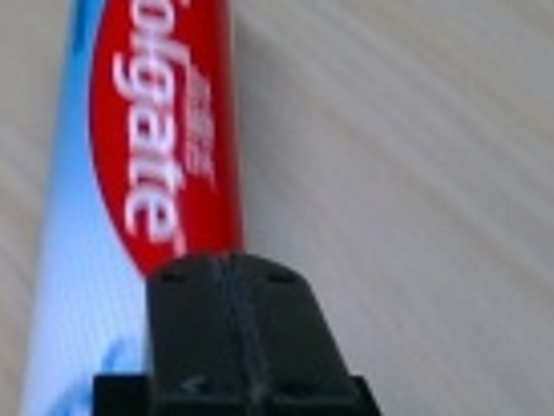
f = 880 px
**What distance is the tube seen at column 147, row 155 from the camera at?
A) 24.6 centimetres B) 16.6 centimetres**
B)

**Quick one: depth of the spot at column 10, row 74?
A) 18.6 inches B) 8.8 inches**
B)

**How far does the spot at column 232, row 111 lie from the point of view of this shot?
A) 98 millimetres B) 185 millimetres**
B)

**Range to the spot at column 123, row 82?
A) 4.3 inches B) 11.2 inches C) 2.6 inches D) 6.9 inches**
D)

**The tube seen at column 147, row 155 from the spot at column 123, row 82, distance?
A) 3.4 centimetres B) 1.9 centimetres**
B)

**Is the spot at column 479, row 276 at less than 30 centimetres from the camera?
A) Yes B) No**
A)

